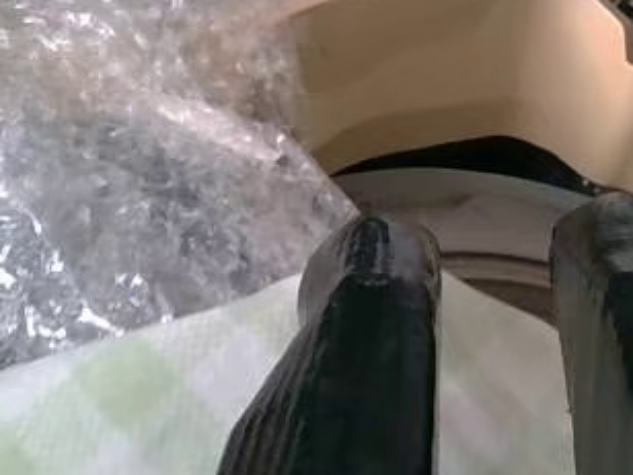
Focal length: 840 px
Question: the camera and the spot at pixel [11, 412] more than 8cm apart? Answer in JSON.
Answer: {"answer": true}

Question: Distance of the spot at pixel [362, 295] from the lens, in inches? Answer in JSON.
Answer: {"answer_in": 3.0}

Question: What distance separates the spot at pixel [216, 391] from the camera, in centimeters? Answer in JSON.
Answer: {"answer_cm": 14.1}

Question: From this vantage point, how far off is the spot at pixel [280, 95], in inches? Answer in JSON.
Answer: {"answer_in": 9.7}

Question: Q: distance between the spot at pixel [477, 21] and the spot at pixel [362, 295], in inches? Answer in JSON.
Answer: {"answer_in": 12.8}

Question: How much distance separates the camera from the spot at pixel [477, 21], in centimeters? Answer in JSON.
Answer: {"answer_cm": 37.3}

